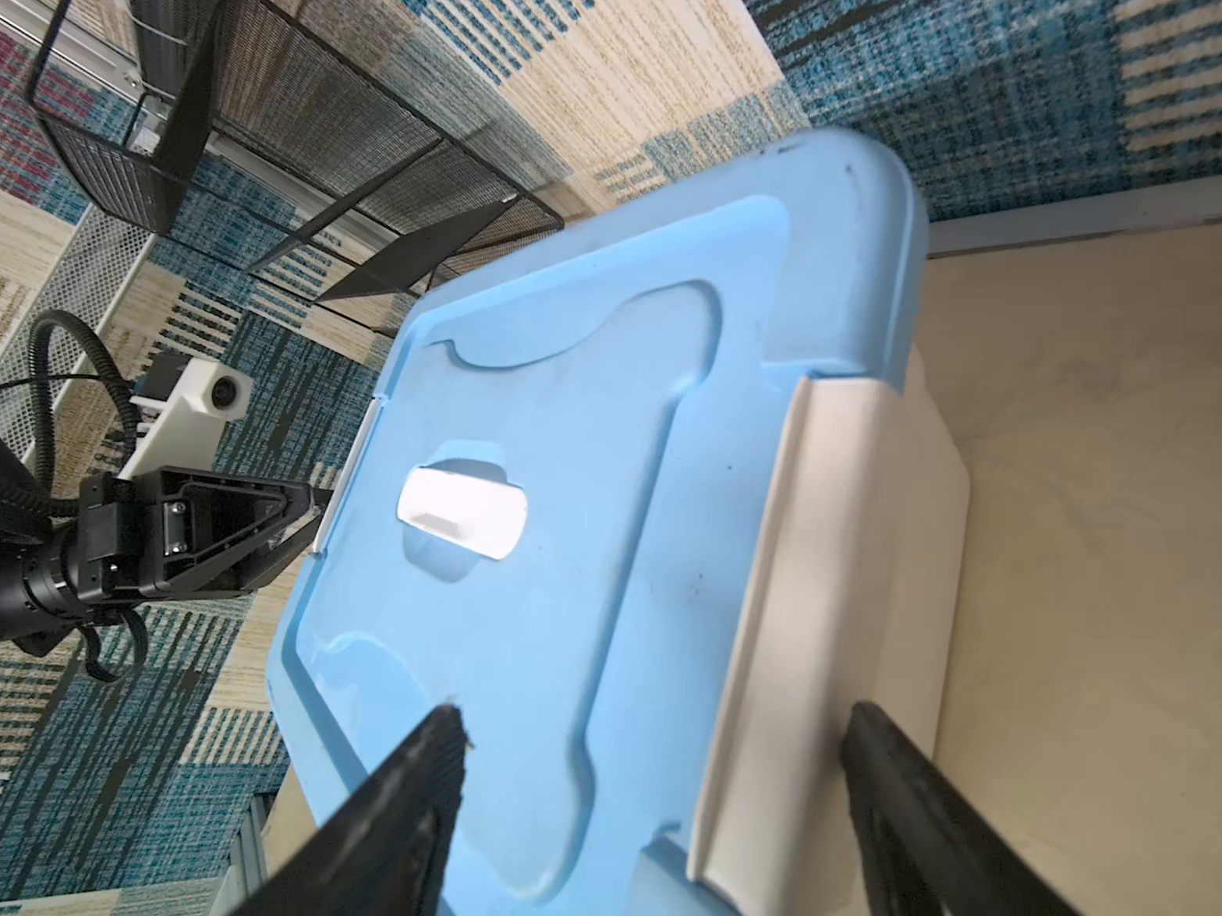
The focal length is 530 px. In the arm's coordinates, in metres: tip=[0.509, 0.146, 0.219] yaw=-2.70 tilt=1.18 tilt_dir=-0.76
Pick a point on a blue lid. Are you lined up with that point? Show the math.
Blue lid: at (592, 375)
Going straight down, the gripper lands at: (702, 748)
Error right in the picture ≈ -0.034 m
Error up in the picture ≈ 0.104 m
Picture right, in the arm's axes = (cos(yaw), sin(yaw)) = (cos(-2.70), sin(-2.70)) = (-0.904, -0.427)
Picture up, in the arm's axes = (-sin(yaw), cos(yaw)) = (0.427, -0.904)
Move = error right × picture right + error up × picture up = -0.034 × (-0.904, -0.427) + 0.104 × (0.427, -0.904) = (0.075, -0.079) m
New position = tip + move = (0.509, 0.146) + (0.075, -0.079) = (0.584, 0.067) m
Distance to move = √(0.075² + (-0.079)²) = 0.109 m
Lined up (within 0.02 m)? 0.109 ≥ 0.02, so no
